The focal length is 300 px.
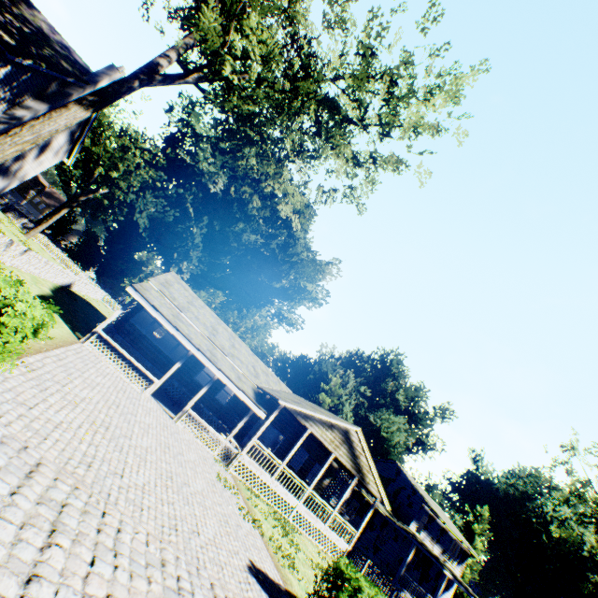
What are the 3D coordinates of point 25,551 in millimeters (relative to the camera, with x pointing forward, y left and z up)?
(3658, 3344, -3092)

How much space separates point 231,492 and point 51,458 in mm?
9332

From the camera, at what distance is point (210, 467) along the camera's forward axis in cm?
1386

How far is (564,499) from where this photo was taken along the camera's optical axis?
2927 cm

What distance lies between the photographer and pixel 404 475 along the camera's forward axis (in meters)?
35.4

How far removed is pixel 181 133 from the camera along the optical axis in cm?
4047

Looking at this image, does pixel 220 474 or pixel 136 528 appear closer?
pixel 136 528

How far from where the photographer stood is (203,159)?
39438 millimetres

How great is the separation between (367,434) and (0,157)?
2206 inches

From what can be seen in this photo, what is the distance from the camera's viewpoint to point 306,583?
1091 centimetres

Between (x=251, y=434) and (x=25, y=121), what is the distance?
30.6 m

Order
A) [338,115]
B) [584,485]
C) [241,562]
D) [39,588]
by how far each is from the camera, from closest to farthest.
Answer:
1. [39,588]
2. [241,562]
3. [338,115]
4. [584,485]

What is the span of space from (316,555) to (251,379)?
33.9ft

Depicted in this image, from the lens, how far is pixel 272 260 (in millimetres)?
52844

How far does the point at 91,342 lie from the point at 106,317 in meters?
16.6

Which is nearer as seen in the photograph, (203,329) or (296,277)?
(203,329)

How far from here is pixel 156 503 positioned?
23.9 feet

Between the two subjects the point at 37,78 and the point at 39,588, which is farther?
the point at 37,78

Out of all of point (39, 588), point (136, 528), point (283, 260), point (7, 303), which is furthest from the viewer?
point (283, 260)

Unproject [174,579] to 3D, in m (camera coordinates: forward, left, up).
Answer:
(5.39, 2.25, -5.07)

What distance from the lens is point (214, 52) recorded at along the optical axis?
15.3 meters

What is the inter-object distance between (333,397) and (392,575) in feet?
70.4

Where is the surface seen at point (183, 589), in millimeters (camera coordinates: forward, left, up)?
(5375, 2074, -5215)
